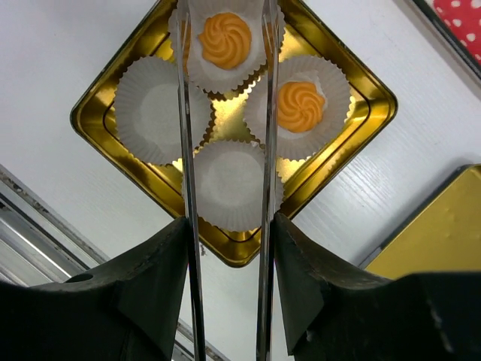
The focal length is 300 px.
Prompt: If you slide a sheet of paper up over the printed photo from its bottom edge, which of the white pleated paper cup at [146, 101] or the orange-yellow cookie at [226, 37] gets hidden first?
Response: the white pleated paper cup

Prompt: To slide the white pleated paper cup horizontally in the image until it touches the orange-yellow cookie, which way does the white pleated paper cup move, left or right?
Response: right

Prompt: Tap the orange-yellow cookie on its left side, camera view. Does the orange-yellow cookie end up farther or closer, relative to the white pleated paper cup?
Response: farther

